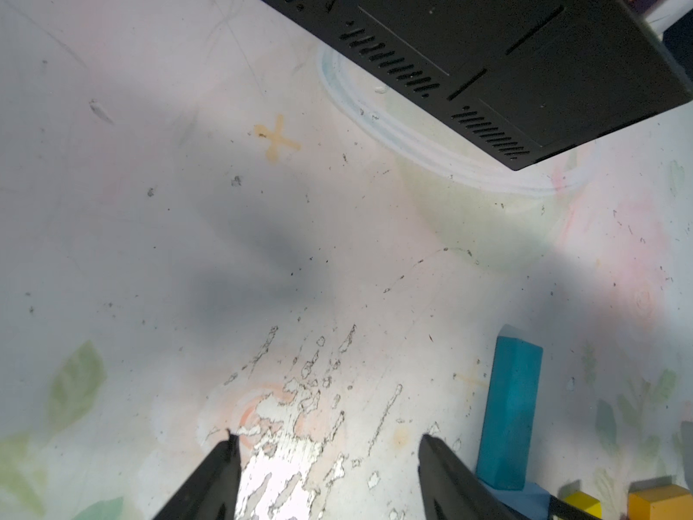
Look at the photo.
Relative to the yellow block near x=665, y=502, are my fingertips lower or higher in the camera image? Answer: Higher.
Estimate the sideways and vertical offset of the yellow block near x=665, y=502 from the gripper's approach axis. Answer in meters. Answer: Right by 0.307 meters, down by 0.208 meters.
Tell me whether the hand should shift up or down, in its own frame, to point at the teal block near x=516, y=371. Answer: Down.
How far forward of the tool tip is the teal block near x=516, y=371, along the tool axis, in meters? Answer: 0.080 meters.
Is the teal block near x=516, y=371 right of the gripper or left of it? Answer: Right.
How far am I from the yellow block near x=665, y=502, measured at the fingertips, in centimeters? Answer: 38.0 centimeters.
